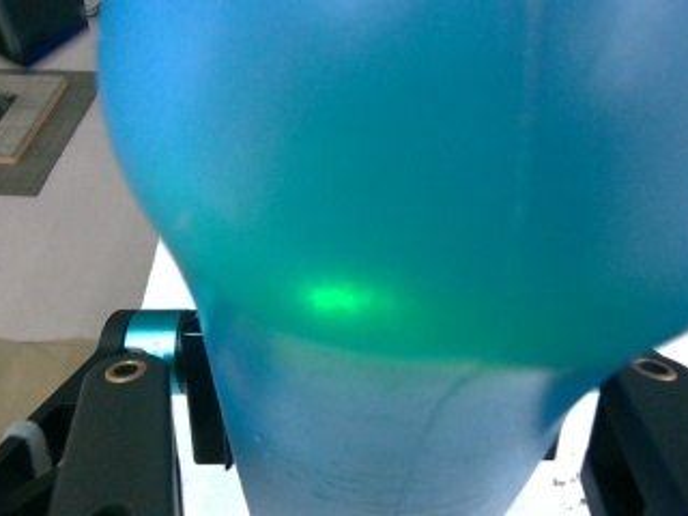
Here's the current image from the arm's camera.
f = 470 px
**Looking at this photo, would you say the spot at (56, 295) is nearer to the camera than the spot at (95, 170)?
1. No
2. Yes**
2.

**How far from the camera would you say the spot at (7, 295) is?
1. 667 millimetres
2. 1029 millimetres
3. 1589 millimetres**
2.

**How much distance separates the camera from the spot at (7, 278)?
1. 1059 millimetres
2. 1897 millimetres**
1.

**Measure the straight-line distance from the spot at (44, 226) to the spot at (7, 278).
1. 348 millimetres
2. 167 millimetres
3. 723 millimetres
4. 80 millimetres**
2.

**Estimate how far from the lens the spot at (11, 409) is.
1. 564 millimetres
2. 336 millimetres**
2.

